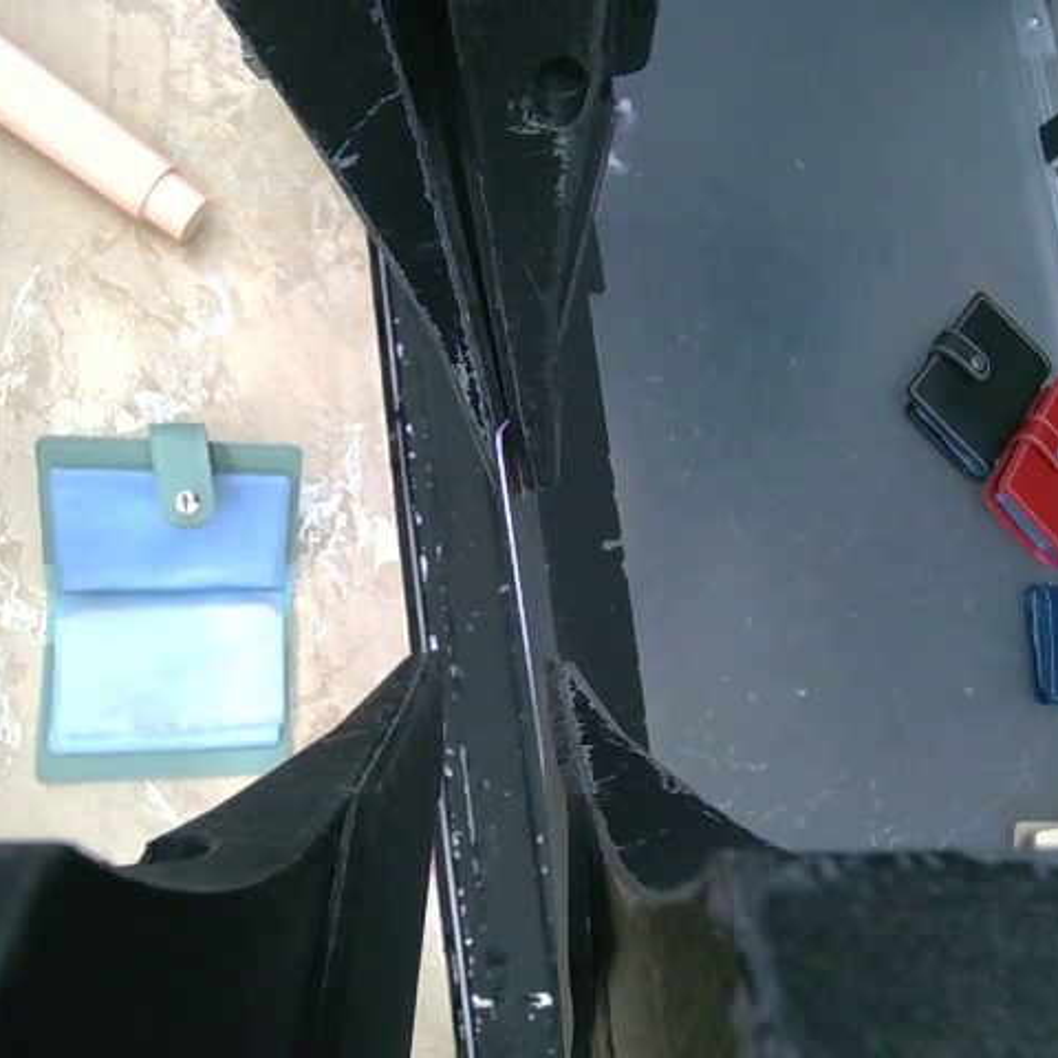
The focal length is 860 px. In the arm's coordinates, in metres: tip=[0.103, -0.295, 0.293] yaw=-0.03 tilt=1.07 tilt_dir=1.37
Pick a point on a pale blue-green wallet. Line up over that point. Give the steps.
Pale blue-green wallet: at (166, 527)
Where the gripper would land: (338, 698)
Offset right in the image: about -0.078 m
Offset up in the image: about 0.070 m
Image right, in the arm's axes = (cos(yaw), sin(yaw)) = (cos(-0.03), sin(-0.03)) = (1.000, -0.030)
Image up, in the arm's axes = (-sin(yaw), cos(yaw)) = (0.030, 1.000)
Move = offset right * image right + offset up * image up = -0.078 * (1.000, -0.030) + 0.070 * (0.030, 1.000) = (-0.076, 0.072) m
Goal = tip + move = (0.103, -0.295) + (-0.076, 0.072) = (0.027, -0.223) m
Distance to move = sqrt((-0.076)^2 + 0.072^2) = 0.105 m
Already lined up (within 0.02 m)? 0.105 >= 0.02, so no
